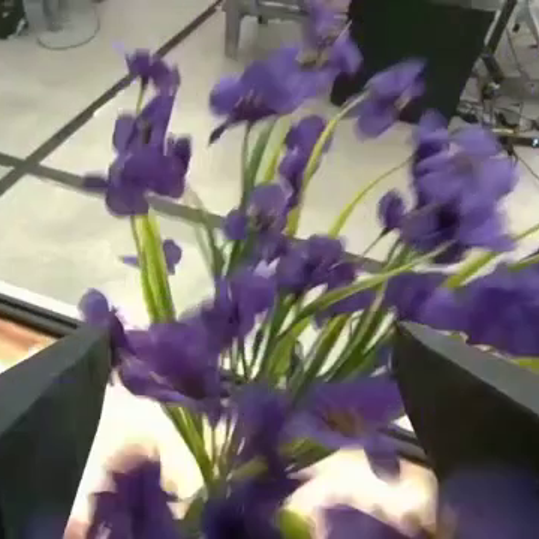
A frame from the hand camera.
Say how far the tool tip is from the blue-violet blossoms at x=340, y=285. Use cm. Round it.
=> 9
